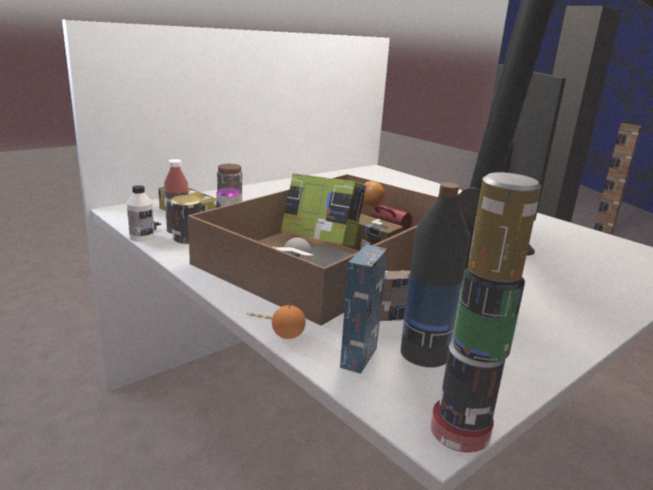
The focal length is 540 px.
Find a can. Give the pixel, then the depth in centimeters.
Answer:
(486,318), 65.9 centimeters

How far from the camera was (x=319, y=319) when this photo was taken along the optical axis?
1028 millimetres

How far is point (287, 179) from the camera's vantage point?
79.21 inches

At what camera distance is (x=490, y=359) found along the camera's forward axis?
679 millimetres

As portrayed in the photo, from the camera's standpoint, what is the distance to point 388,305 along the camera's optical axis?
1.048 m

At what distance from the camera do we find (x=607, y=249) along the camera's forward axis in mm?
1511

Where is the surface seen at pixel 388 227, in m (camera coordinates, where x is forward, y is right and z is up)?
(1.352, 0.157, 0.044)

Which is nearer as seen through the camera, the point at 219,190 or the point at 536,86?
the point at 536,86

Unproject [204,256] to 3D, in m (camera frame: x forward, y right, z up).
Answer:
(1.211, -0.275, -0.025)

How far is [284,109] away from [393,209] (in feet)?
2.154

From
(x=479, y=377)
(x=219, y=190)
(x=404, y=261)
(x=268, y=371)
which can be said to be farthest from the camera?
(x=268, y=371)

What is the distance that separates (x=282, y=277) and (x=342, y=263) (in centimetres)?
12.8

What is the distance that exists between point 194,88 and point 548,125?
1.044 meters

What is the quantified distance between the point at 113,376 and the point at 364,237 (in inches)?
40.50

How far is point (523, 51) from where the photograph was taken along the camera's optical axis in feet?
3.373

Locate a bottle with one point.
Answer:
(139, 216)

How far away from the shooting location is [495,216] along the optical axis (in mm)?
620

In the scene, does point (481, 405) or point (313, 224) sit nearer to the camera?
point (481, 405)

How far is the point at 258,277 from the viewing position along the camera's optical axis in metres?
1.111
